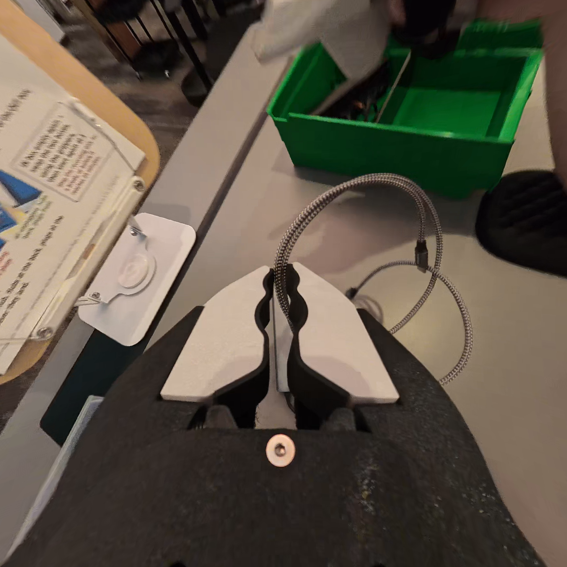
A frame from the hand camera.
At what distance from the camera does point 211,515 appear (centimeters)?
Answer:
~4.1 centimetres
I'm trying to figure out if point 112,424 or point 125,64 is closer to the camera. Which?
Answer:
point 112,424
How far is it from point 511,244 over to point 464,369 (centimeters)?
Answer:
~15.4 centimetres
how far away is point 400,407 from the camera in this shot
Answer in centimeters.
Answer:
~6.2 centimetres
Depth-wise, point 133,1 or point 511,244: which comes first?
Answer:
point 511,244
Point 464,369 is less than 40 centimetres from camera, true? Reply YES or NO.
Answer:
YES
